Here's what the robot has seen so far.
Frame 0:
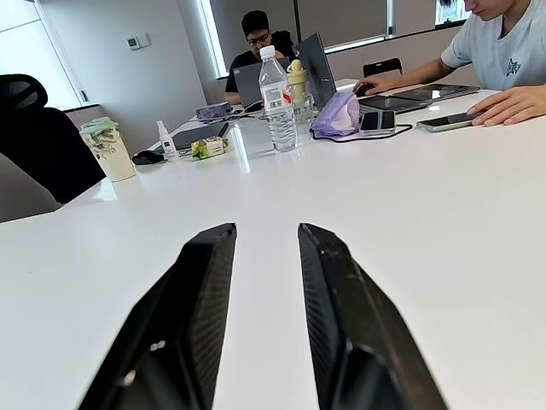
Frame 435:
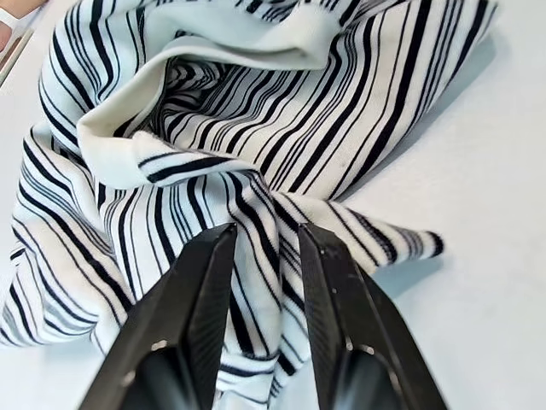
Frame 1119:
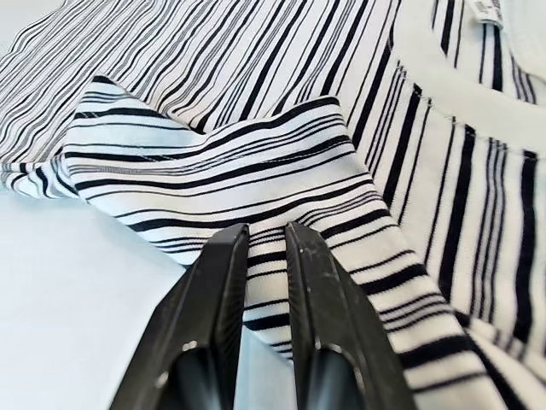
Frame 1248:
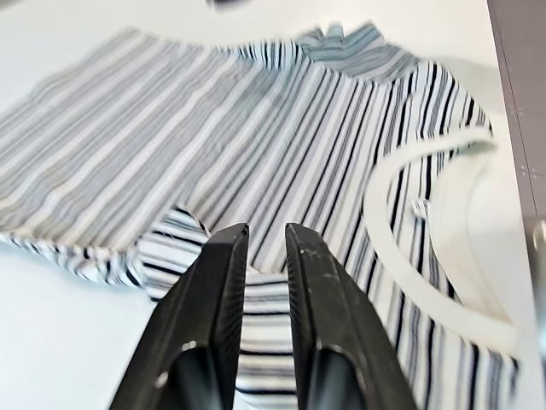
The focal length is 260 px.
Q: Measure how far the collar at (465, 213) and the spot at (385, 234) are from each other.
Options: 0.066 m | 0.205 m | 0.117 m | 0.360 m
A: 0.066 m
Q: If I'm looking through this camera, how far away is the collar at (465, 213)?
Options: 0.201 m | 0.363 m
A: 0.201 m
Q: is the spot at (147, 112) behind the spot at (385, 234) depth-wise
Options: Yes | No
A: Yes
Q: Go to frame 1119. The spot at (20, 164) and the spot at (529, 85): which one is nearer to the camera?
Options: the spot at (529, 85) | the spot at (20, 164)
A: the spot at (529, 85)
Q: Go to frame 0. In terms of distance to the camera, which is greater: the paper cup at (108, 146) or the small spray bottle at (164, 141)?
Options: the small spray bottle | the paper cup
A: the small spray bottle
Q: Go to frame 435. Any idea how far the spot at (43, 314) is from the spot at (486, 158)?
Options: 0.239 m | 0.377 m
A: 0.239 m
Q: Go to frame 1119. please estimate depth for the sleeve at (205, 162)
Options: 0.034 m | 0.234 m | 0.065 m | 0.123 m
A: 0.123 m
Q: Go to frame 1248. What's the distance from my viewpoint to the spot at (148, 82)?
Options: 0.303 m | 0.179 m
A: 0.303 m
